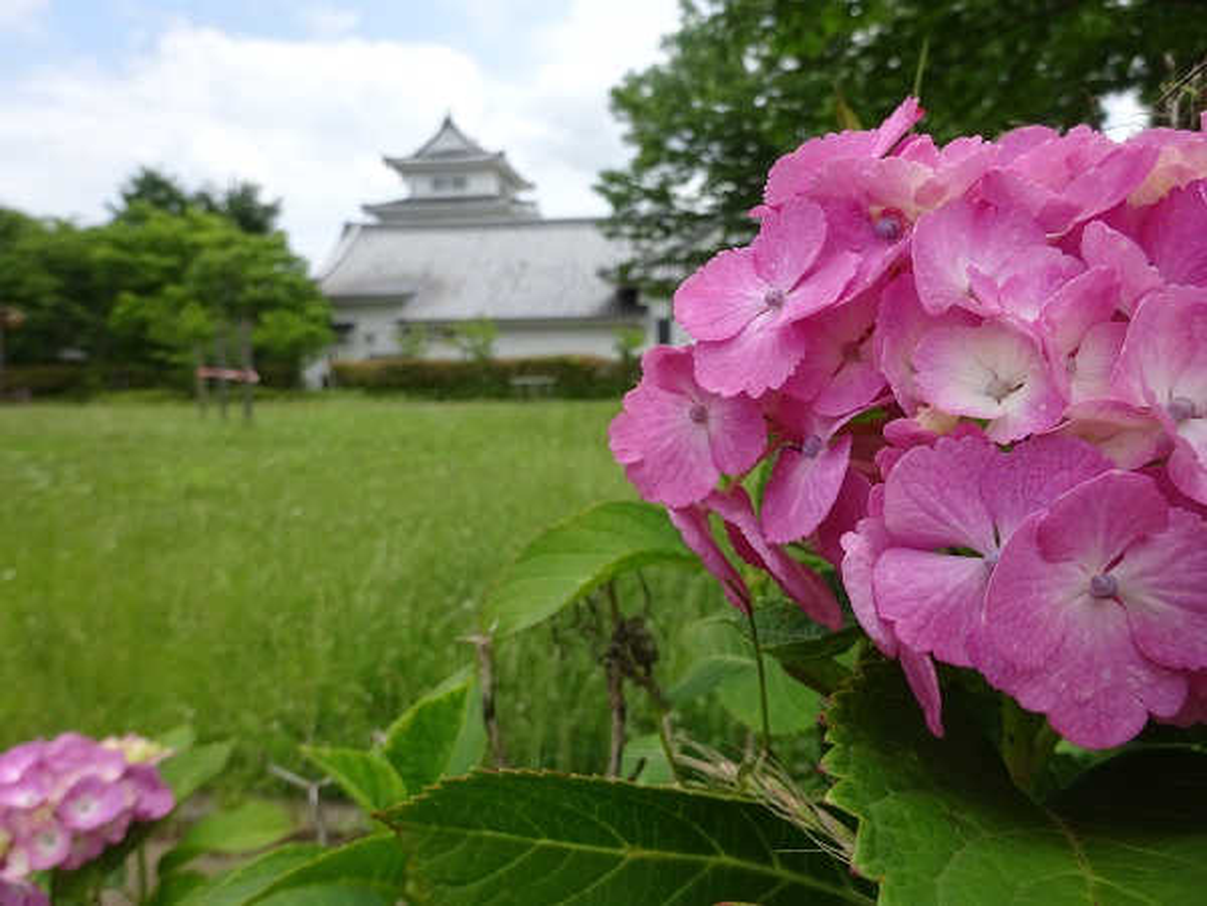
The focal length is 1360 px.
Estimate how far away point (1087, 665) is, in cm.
37.7
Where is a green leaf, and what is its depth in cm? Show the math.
Location: (582, 562)
Edges: (485, 609), (668, 520)
Size in the image = sqrt((668 - 485)**2 + (609 - 520)**2) = 203 px
Physical size ~ 6.0 cm
Distance = focal length * physical size / size in the image = 1360 * 6.0 / 203 = 40.2 cm
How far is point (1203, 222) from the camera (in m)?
0.381
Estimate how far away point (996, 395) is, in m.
0.379
